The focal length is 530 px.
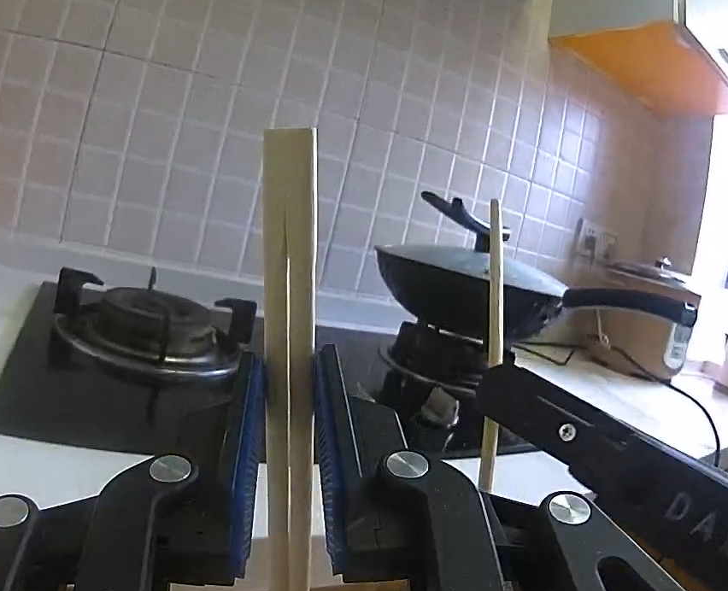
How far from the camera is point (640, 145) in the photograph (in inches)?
50.19

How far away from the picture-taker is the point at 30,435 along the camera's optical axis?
0.942 feet

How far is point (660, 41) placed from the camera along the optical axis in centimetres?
85.5

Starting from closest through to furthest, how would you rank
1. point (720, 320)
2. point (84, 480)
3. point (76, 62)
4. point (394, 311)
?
point (84, 480)
point (76, 62)
point (394, 311)
point (720, 320)

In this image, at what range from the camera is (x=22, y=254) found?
66.1cm

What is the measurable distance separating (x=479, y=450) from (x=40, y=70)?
2.517 ft

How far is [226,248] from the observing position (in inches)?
32.55

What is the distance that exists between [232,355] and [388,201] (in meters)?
0.49

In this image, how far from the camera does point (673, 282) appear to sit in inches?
40.12

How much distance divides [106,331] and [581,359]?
95.5 cm

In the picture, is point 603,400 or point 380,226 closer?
point 603,400

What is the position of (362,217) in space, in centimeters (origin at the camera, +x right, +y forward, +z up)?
(-0.2, 92.8, 13.8)

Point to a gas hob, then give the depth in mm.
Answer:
[155,345], 488 mm

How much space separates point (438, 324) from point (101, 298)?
16.44 inches

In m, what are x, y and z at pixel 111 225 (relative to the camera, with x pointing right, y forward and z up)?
(-0.382, 0.730, 0.103)

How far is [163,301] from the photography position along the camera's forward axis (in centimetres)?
55.7

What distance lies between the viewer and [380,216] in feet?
3.10

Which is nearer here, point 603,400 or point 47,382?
point 47,382
